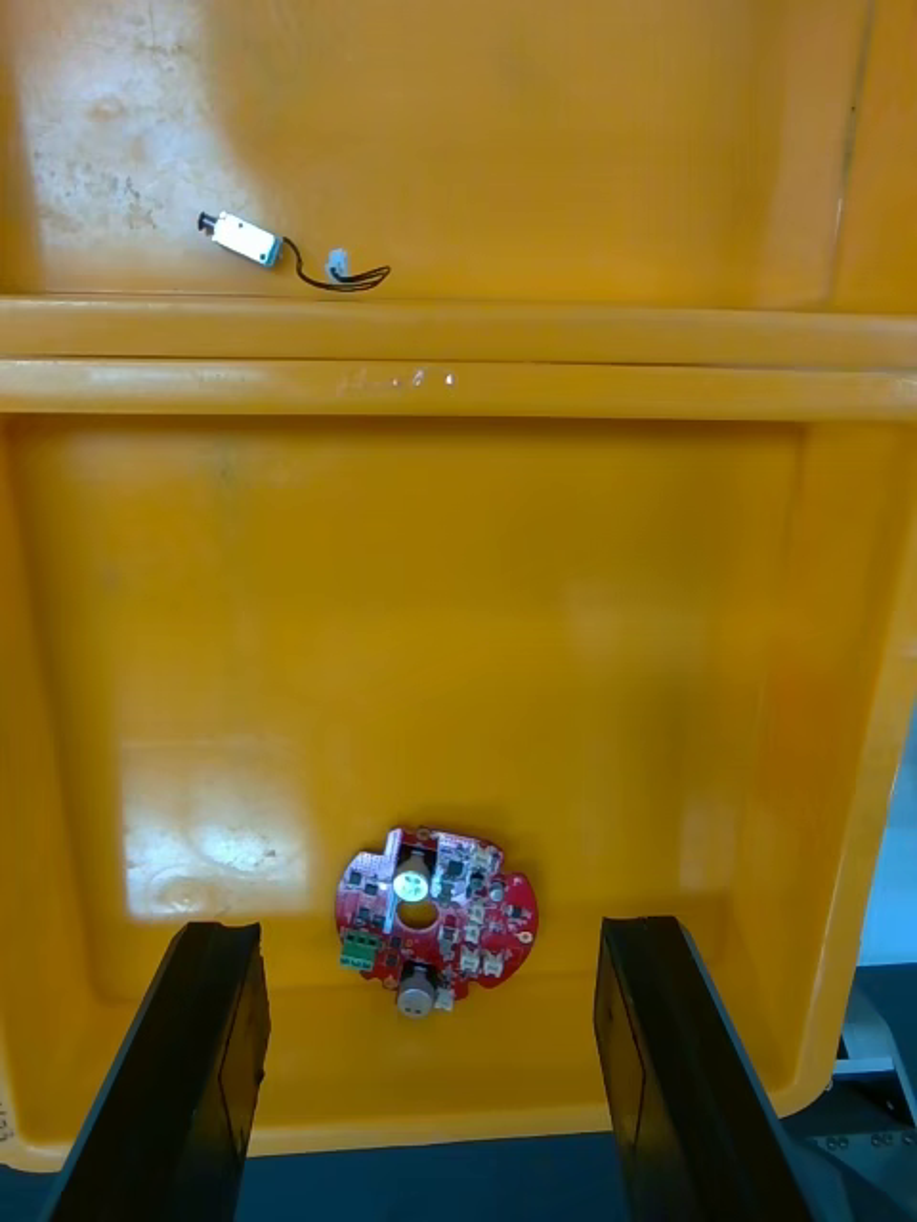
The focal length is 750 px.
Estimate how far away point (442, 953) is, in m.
0.34
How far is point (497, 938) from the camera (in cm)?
33.7
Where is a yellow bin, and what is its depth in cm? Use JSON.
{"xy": [612, 510], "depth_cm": 29.5}
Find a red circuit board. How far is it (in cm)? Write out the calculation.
Location: (486, 923)
Edge pixels: (344, 876), (528, 951)
Span in pixels = √((528 − 344)² + (951 − 876)²) = 199 px
Physical span ≈ 9.1 cm
Depth = focal length × physical span / span in pixels = 750 × 9.1 / 199 = 34.3 cm
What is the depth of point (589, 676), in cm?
31.7
